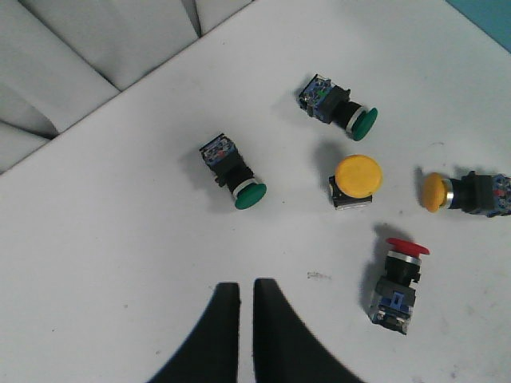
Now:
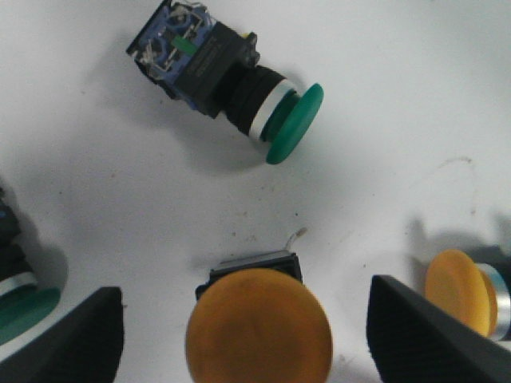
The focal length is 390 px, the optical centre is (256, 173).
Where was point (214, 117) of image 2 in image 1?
[329, 123]
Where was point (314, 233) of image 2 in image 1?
hidden
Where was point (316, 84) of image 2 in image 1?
[374, 108]
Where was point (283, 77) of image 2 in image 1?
[360, 106]
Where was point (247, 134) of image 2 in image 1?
[345, 129]
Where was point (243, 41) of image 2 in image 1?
[345, 92]
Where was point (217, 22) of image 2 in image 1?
[335, 85]
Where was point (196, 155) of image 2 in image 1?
[320, 140]
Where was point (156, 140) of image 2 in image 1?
[302, 133]
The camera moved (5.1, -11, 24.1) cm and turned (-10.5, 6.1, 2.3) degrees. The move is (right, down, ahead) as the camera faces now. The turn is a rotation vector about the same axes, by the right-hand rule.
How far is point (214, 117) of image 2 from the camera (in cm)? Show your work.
Same point in image 1: (329, 123)
Lens distortion: small
Corrected for the turn = (329, 123) rotated by (10.5, -6.1, -2.3) degrees = (285, 47)
Parallax in x = 285 − 214 = 71 px
Pixels from centre = 285 − 256 = 29 px
Depth = (focal length × move right − pixels from centre × move ahead) / parallax = (390 × 5.1 − 29 × 24.1) / 71 = (1989 − 698.9) / 71 = 1290.1 / 71 = 18.2 cm
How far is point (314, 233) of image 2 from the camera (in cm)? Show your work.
Same point in image 1: hidden, so can't triangulate
Depth ≈ 18.4 cm
